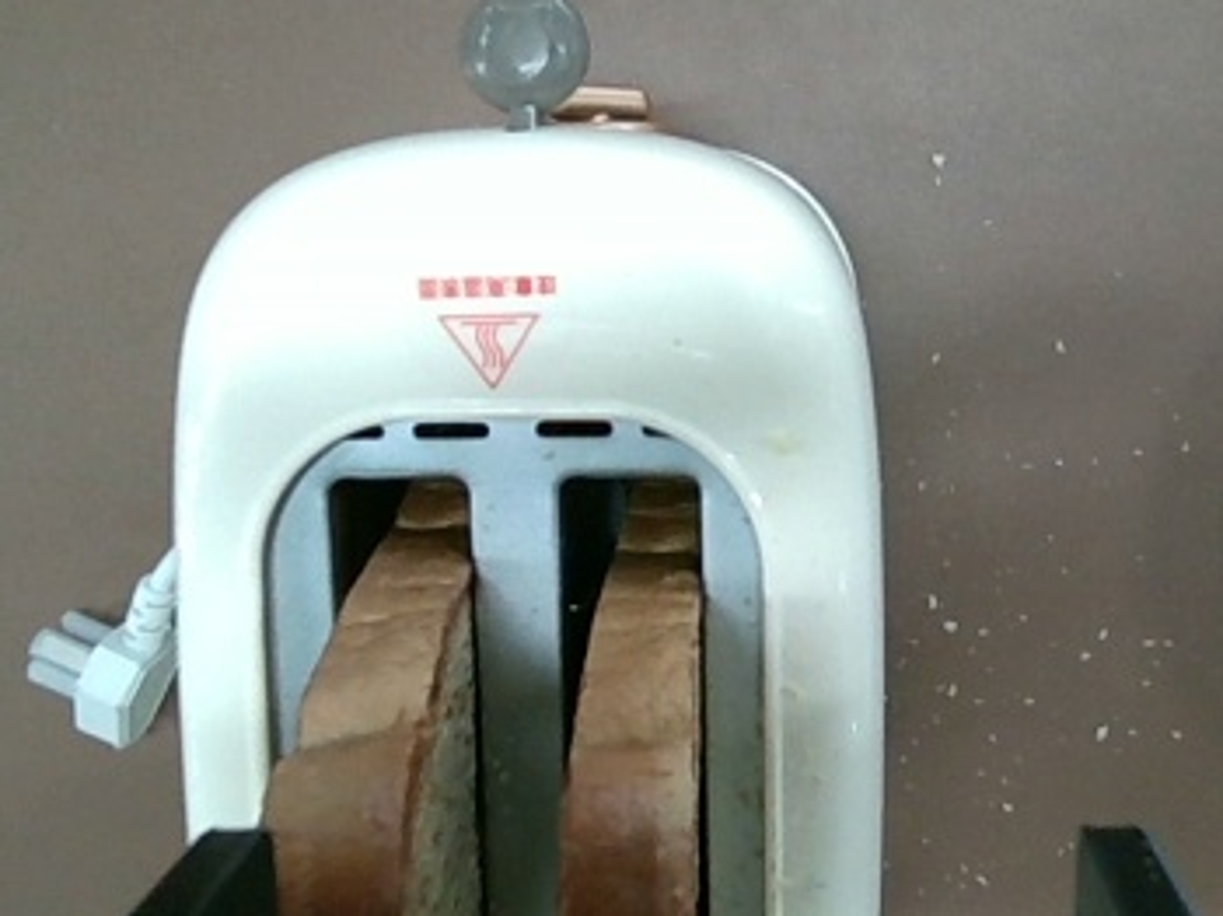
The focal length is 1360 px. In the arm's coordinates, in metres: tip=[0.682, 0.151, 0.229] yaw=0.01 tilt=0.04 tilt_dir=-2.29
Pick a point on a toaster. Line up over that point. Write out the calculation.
Toaster: at (525, 333)
Spot straight below the gripper: (697, 771)
Gap right in the image: about -0.032 m
Gap up in the image: about 0.055 m
Image right, in the arm's axes = (cos(yaw), sin(yaw)) = (cos(0.01), sin(0.01)) = (1.000, 0.010)
Image up, in the arm's axes = (-sin(yaw), cos(yaw)) = (-0.010, 1.000)
Move = gap right * image right + gap up * image up = -0.032 * (1.000, 0.010) + 0.055 * (-0.010, 1.000) = (-0.033, 0.055) m
New position = tip + move = (0.682, 0.151) + (-0.033, 0.055) = (0.649, 0.206) m
Distance to move = sqrt((-0.033)^2 + 0.055^2) = 0.064 m
Lined up already (within 0.02 m)? 0.064 >= 0.02, so no
